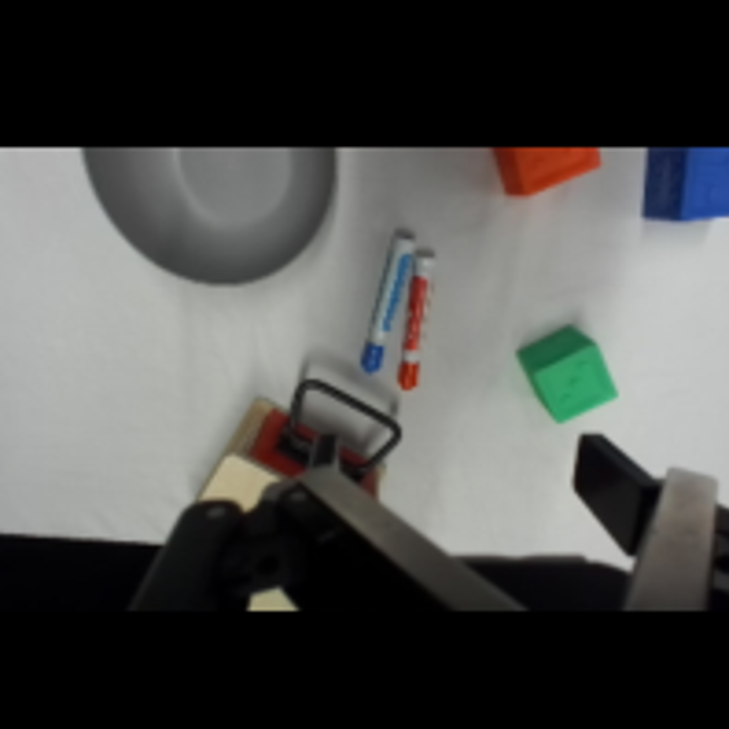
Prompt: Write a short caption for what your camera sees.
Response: A robot gripper hovers over a white surface with markers, colourful blocks and a grey bowl.

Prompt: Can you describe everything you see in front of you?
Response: I see a white surface with a round grey bowl, two markers lying side by side, and orange, blue and green blocks. Near the bottom there is a wooden and red object with a black wire loop, partly hidden behind my gripper. The gripper's dark and metallic parts show along the bottom edge.

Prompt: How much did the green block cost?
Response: I can't tell from the photo.

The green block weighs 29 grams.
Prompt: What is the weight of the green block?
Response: 29 grams

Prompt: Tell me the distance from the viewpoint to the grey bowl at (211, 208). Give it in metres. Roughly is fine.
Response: 0.37 metres.

